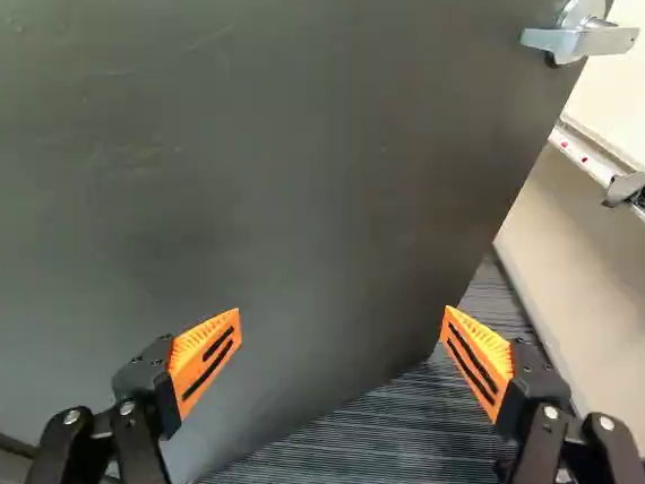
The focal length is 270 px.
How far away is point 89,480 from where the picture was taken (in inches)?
3.85

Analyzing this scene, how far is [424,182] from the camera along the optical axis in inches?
16.13

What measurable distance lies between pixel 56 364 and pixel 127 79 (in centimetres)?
36.8

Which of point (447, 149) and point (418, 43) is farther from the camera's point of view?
point (447, 149)

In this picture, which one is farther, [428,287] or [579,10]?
[428,287]

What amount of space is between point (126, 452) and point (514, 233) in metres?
1.65

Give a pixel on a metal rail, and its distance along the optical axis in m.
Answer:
[599,167], 0.732 m

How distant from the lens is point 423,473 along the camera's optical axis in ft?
2.48

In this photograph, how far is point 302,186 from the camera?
0.33 meters

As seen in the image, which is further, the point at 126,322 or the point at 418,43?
the point at 126,322

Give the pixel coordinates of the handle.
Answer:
(579, 41)

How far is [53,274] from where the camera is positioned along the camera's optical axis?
28.4cm

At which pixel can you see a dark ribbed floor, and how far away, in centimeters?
[381,447], 81.1 centimeters

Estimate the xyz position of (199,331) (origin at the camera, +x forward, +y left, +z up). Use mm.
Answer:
(148, 67, -49)

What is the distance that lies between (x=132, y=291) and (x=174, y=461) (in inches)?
23.11

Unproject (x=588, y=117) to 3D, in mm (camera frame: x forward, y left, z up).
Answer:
(810, -839, 395)

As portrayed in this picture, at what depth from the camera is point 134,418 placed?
100mm

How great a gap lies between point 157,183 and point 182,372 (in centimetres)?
21.0

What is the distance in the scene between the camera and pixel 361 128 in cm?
31.6

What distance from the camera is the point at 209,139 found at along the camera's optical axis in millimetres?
266
